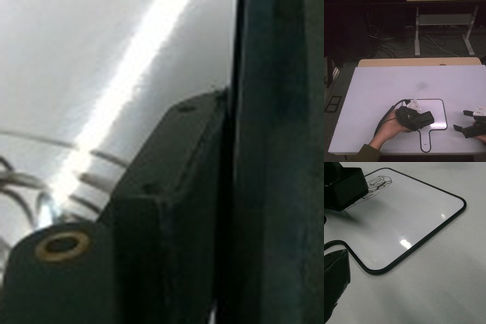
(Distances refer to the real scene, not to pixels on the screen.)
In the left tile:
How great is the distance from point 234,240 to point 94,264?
1.9 centimetres

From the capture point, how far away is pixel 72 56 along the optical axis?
0.544 ft

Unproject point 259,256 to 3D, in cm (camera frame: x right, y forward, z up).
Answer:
(1.2, 7.5, -1.2)

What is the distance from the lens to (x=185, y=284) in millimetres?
72

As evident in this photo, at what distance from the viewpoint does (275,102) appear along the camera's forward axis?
0.08m

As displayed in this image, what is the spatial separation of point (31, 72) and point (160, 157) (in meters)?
0.10

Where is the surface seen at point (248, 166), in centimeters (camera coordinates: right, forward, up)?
(1.1, 7.9, -0.1)

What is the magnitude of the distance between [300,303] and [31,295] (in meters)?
0.03

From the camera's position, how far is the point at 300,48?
0.263 feet

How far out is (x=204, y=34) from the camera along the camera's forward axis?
163 millimetres

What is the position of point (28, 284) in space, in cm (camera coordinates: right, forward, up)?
(-1.2, 6.6, -1.2)

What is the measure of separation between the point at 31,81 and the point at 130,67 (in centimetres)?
2.5

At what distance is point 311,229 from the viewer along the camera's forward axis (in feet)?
0.24

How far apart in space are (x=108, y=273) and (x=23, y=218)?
0.09 meters

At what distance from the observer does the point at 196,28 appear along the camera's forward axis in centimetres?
16.4

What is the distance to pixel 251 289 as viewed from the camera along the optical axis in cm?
7.5

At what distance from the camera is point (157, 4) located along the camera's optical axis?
16.7cm
